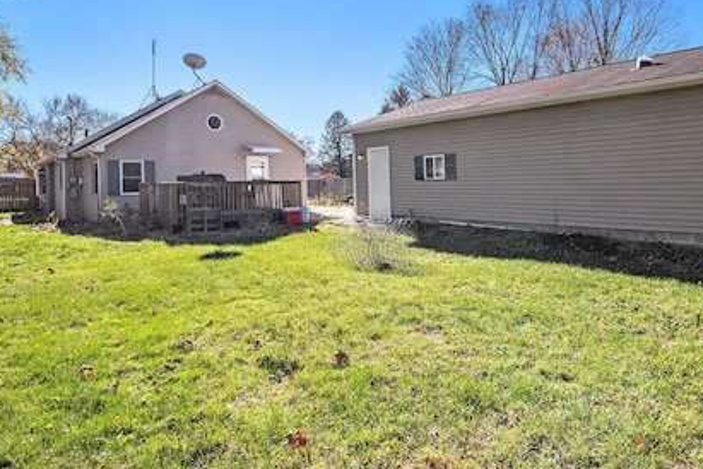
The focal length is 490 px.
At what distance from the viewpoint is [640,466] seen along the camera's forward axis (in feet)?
8.28

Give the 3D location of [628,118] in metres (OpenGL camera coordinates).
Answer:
(5.04, 2.10, -8.38)

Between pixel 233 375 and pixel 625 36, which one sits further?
pixel 625 36

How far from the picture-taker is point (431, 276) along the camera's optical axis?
6.85 m

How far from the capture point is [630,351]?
12.9 ft

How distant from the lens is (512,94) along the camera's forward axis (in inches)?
433

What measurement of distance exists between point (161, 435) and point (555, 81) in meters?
11.2

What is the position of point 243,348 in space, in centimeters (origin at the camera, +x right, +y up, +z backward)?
(-89, -94, -437)

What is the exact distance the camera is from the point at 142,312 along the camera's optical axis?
5594 millimetres

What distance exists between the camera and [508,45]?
26344 millimetres

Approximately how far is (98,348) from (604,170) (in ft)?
27.7

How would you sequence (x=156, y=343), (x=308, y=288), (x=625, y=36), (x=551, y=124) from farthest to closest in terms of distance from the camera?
(x=625, y=36)
(x=551, y=124)
(x=308, y=288)
(x=156, y=343)

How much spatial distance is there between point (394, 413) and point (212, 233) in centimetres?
1049

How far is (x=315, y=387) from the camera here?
3.59 meters

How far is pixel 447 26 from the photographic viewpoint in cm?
2801

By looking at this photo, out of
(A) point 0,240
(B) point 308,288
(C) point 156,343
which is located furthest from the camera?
(A) point 0,240

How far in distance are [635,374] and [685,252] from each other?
5382 millimetres

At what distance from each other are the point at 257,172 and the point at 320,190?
11.9 metres

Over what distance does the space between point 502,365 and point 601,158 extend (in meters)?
6.72

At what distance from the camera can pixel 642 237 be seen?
335 inches

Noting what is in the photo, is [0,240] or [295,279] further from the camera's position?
[0,240]

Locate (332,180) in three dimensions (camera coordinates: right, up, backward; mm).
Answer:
(-1076, 3433, -30629)

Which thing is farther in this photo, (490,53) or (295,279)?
(490,53)
